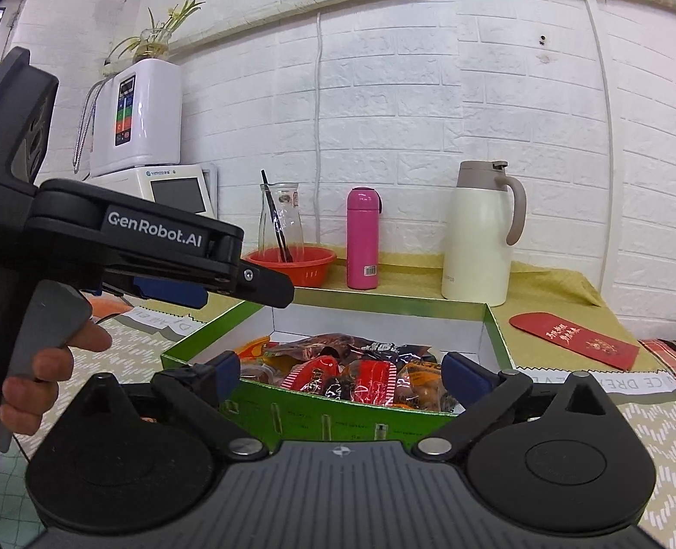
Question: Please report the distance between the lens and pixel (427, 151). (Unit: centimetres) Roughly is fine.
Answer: 62 centimetres

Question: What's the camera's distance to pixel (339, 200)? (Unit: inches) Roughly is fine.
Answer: 28 inches

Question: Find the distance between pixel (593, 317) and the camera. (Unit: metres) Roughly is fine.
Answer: 0.45 metres

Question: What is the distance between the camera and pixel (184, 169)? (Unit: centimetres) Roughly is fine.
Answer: 72 centimetres

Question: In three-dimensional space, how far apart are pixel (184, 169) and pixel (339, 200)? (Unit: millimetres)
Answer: 407 millimetres

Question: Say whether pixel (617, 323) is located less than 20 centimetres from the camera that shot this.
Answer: no

